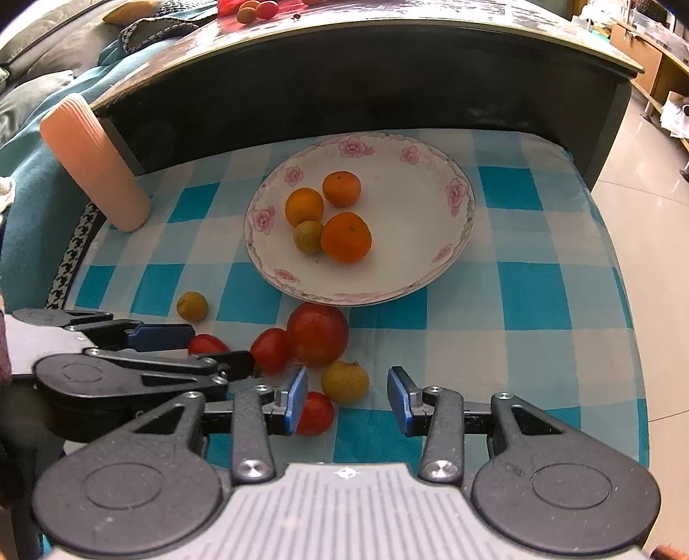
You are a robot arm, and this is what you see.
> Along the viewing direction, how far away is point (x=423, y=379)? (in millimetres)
203 mm
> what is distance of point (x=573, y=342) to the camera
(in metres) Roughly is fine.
0.19 m
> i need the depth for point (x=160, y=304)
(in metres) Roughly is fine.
0.27 m
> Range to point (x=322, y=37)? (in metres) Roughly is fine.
0.21 m
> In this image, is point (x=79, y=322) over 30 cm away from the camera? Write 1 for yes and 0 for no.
0
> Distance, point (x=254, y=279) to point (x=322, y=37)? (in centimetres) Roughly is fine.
23 cm
